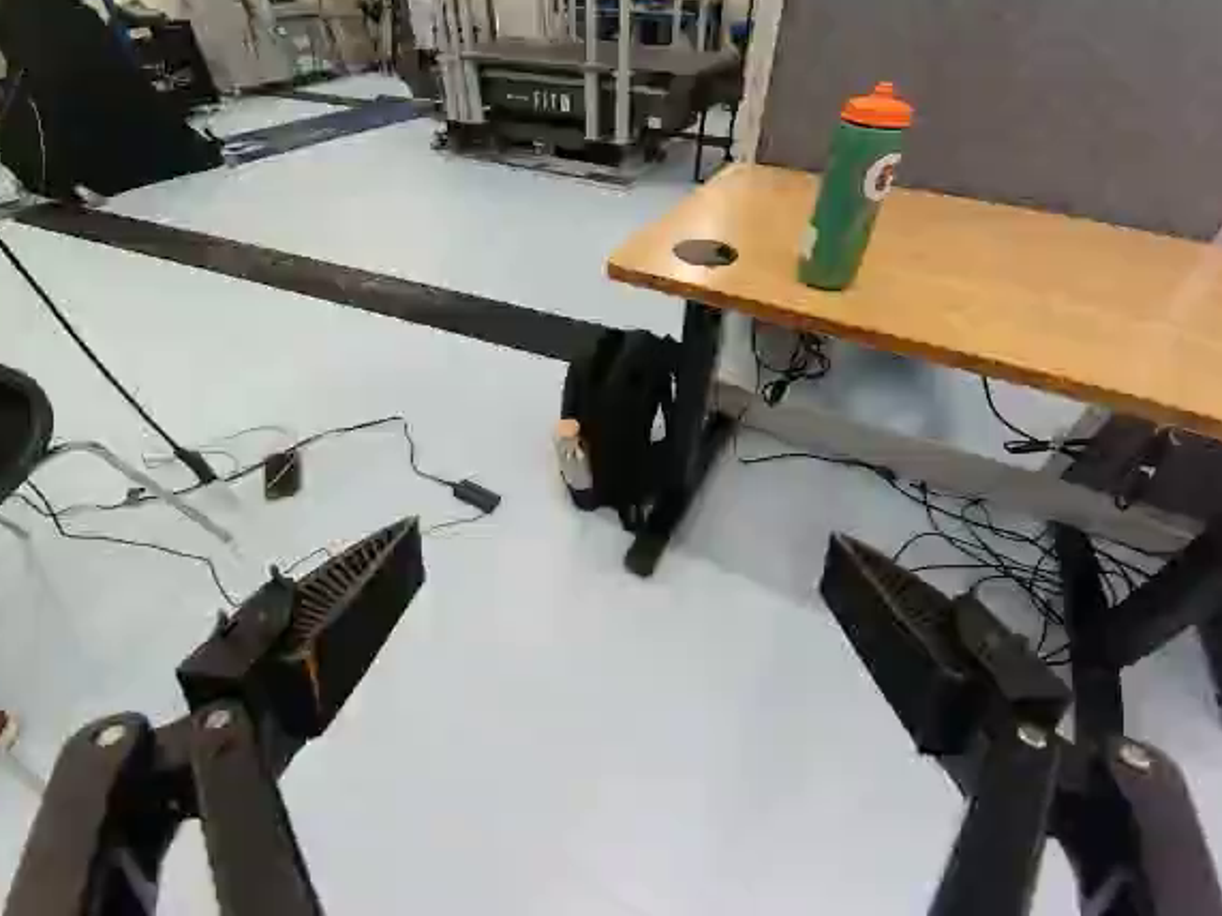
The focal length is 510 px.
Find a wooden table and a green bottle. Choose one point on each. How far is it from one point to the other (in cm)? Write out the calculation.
Wooden table: pixel (1073, 285), depth ≈ 68.6 cm
Green bottle: pixel (852, 191), depth ≈ 55.7 cm
Gap across the image ≈ 37.3 cm
Depth gap = 68.6 − 55.7 = 12.9 cm
Straight-line distance = √(gap across the image² + depth gap²) = √(37.3² + 12.9²) = 39.5 cm
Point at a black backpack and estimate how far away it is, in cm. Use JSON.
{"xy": [615, 420], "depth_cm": 107.1}
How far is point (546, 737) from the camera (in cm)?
87.3
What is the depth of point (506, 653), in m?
0.975
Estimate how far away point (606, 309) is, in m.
1.956
